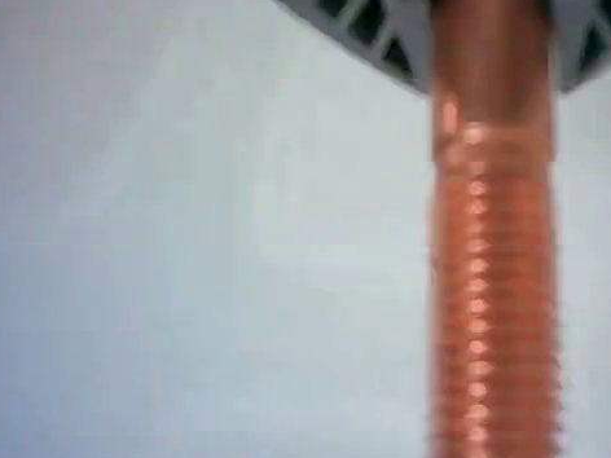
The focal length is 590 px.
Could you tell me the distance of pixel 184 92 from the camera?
5.06 inches

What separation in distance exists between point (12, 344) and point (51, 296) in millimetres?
18

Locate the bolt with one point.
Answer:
[492,308]

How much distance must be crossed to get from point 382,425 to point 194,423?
0.203ft

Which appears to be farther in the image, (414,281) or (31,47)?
(414,281)

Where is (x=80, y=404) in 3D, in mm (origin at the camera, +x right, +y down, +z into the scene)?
(-62, 48, 168)

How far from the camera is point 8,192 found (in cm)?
13.3

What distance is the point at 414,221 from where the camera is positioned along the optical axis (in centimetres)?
15.9

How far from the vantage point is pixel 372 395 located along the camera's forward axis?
19.0 centimetres

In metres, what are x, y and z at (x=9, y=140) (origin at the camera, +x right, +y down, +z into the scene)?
(-0.063, -0.019, 0.127)

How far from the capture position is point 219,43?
125 mm

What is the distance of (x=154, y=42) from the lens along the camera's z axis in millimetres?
122

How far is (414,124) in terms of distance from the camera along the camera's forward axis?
14.4 cm

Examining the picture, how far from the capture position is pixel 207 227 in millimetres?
147

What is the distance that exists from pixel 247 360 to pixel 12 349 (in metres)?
0.061

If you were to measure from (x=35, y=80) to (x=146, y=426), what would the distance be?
0.341ft
